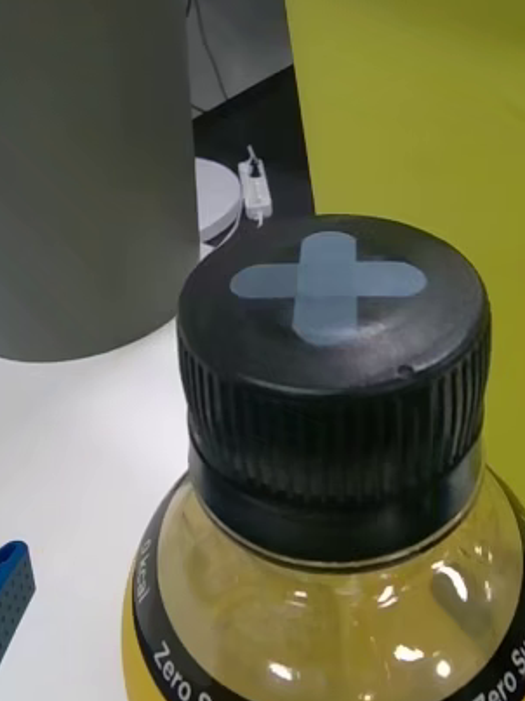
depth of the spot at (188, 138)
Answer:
0.382 m or so.
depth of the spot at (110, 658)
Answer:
0.256 m or so.
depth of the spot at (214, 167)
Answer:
2.171 m or so.
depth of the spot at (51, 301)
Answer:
0.369 m or so.
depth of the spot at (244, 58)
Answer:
2.594 m or so.
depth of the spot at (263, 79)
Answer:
2.772 m or so.
